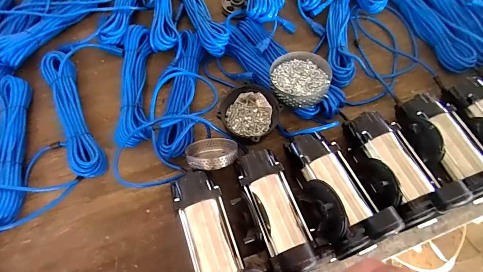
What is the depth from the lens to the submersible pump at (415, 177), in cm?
55.6
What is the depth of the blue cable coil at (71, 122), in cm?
65.5
